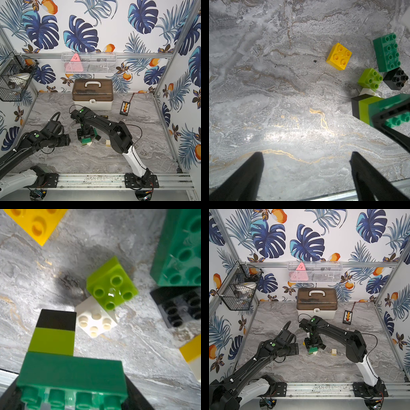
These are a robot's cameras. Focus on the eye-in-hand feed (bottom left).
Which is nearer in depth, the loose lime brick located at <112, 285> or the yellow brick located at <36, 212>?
yellow brick
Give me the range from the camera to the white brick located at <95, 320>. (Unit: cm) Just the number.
13.0
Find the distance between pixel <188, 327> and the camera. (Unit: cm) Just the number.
17.5
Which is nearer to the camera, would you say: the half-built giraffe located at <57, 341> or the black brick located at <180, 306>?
half-built giraffe
